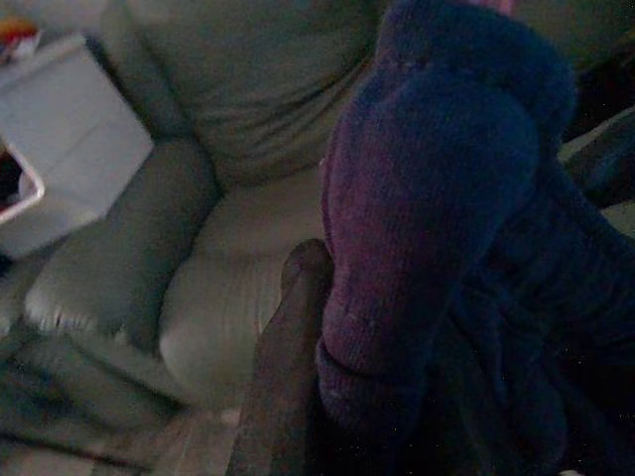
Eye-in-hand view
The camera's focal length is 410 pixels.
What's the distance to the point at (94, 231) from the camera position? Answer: 77.3 centimetres
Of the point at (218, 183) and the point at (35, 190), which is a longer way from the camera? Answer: the point at (218, 183)
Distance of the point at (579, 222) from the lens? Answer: 7.9 centimetres
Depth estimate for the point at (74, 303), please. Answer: 66.3 centimetres
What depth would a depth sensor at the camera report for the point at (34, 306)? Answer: 68.5 centimetres
